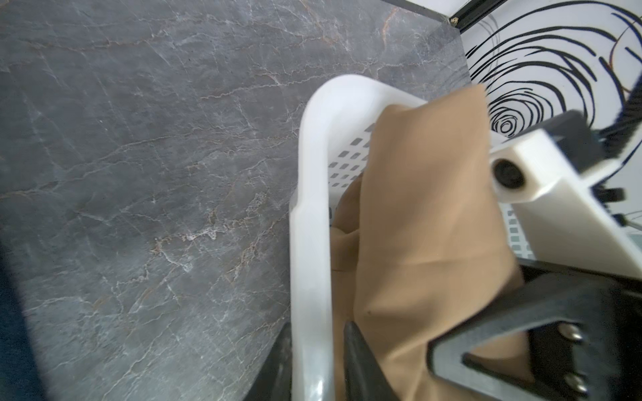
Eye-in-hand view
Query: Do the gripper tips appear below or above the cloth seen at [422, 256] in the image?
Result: Below.
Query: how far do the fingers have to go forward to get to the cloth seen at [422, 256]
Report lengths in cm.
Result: 0.7 centimetres forward.
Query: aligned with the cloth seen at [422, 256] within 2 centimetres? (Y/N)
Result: N.
